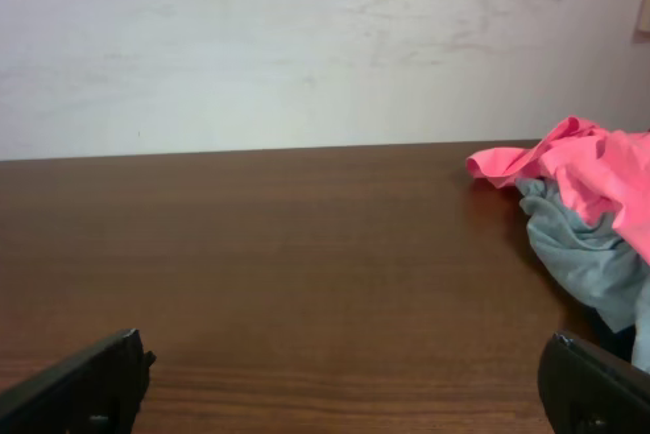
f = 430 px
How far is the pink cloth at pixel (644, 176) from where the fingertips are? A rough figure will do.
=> About 0.37 m straight-line.
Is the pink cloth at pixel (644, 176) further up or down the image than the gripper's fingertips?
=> In the image, the pink cloth at pixel (644, 176) appears further up.
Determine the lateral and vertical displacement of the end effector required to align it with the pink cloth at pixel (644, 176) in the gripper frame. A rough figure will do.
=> It's 0.25 m to the right and 0.06 m down in the gripper's frame.
